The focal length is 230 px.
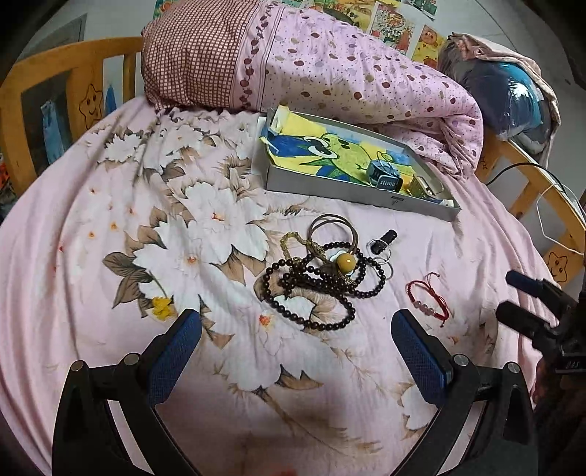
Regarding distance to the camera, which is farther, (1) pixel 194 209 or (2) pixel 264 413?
(1) pixel 194 209

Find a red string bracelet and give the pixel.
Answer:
(429, 298)

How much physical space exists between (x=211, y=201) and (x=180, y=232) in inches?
2.29

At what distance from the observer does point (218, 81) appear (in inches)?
13.65

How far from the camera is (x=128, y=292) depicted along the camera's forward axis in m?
0.14

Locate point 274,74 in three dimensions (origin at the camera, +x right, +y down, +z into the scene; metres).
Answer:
(-0.038, -0.328, 0.336)

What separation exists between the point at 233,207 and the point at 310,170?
147mm

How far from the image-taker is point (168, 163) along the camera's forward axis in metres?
0.25

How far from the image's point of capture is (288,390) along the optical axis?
0.414 ft

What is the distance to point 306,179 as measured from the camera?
0.26 m

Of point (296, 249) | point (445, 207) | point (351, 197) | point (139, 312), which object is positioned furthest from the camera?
point (445, 207)

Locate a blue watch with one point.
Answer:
(383, 174)

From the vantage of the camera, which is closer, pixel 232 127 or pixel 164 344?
pixel 164 344

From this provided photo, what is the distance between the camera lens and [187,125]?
1.144ft

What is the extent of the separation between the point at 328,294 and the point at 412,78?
508 mm

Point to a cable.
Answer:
[537, 203]

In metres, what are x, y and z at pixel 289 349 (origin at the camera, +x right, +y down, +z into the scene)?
(-0.003, 0.071, 0.146)

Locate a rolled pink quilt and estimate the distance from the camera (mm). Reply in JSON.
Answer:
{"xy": [330, 66], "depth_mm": 336}

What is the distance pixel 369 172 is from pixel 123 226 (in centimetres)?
33.2

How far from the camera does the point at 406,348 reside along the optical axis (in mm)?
86

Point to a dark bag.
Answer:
(513, 95)

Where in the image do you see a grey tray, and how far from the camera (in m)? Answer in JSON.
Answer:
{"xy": [330, 190], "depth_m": 0.273}

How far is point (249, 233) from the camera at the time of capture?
0.21 meters
